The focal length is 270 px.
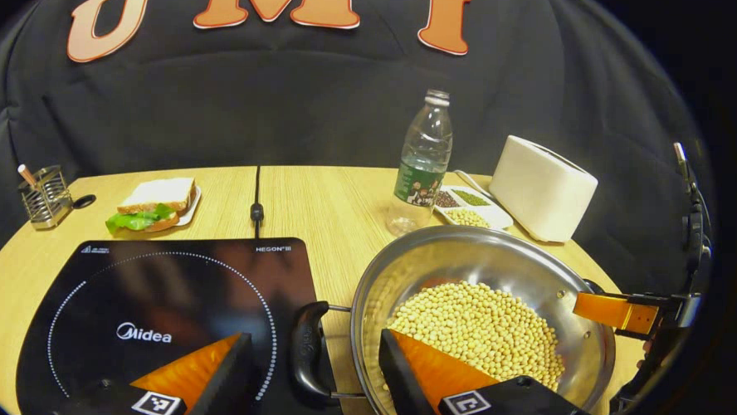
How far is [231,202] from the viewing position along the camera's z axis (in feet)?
1.278

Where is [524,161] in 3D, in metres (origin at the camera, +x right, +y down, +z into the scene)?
(0.328, -0.109, 0.471)

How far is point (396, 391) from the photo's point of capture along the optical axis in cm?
9.6

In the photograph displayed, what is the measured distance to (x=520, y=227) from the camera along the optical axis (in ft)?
1.544

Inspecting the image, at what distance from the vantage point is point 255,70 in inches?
19.21

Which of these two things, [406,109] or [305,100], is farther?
[406,109]

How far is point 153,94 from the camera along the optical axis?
419mm

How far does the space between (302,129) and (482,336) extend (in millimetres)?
603

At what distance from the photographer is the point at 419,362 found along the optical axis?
0.350 feet

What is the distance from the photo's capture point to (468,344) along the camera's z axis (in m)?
0.210

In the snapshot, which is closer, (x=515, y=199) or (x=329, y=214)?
(x=329, y=214)

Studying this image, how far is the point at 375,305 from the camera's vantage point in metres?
0.206

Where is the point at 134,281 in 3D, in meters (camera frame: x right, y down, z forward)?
(-0.196, 0.071, 0.151)

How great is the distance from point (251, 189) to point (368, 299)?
34.6cm

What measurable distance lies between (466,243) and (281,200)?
0.296 meters

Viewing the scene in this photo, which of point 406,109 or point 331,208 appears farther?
point 406,109
